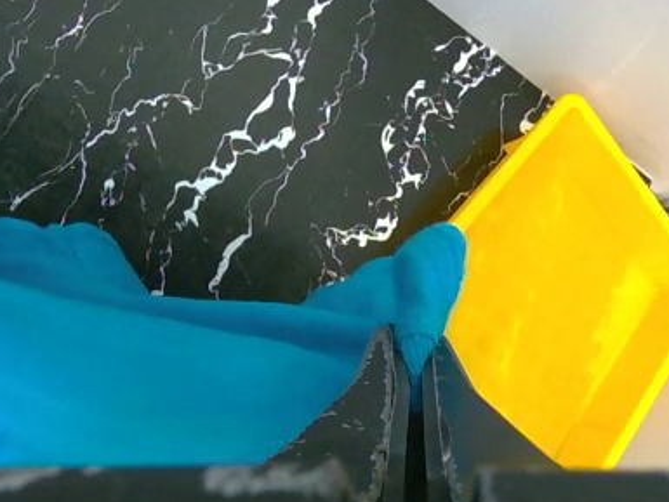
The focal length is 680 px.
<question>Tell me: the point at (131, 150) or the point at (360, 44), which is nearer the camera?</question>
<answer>point at (131, 150)</answer>
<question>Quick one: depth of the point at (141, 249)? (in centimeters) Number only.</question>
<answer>48.5</answer>
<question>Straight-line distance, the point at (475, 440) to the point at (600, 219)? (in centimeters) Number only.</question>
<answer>60.7</answer>
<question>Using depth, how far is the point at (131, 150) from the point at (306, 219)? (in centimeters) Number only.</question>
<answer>13.3</answer>
